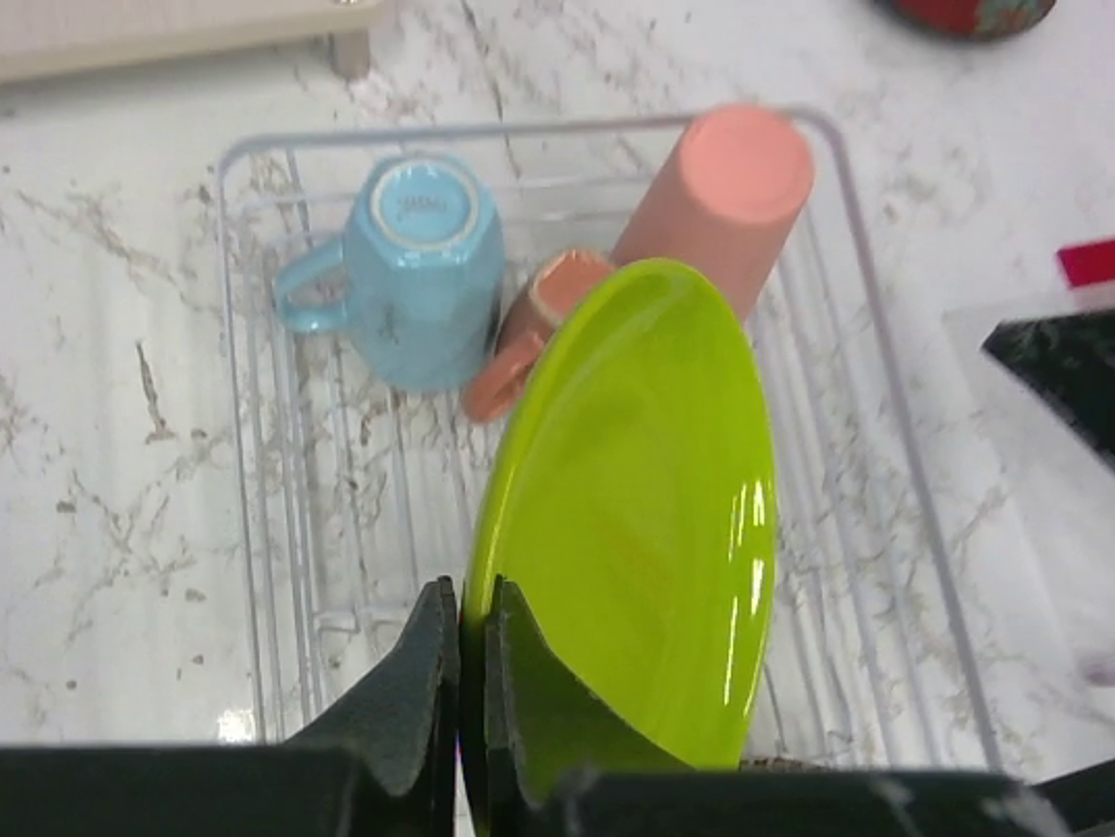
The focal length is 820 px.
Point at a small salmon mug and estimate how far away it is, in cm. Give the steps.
Position in the image: (574, 271)
Opposite edges: (468, 413), (589, 250)
Span in pixels = √((589 − 468)² + (413 − 250)²) = 203 px
Actual span ≈ 9.7 cm
Depth = focal length × actual span ÷ span in pixels = 820 × 9.7 ÷ 203 = 39.2 cm
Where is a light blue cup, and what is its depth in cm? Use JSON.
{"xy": [418, 250], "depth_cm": 34.7}
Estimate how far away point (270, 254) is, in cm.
48.1
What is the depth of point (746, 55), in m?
0.549
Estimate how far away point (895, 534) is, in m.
0.479
